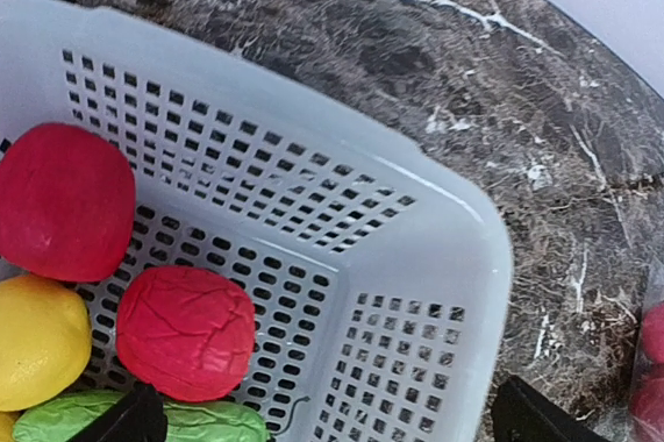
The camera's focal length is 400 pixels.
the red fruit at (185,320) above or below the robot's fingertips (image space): Above.
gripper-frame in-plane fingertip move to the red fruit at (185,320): Left by 5.8 cm, down by 2.0 cm.
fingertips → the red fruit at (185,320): 8.2 cm.
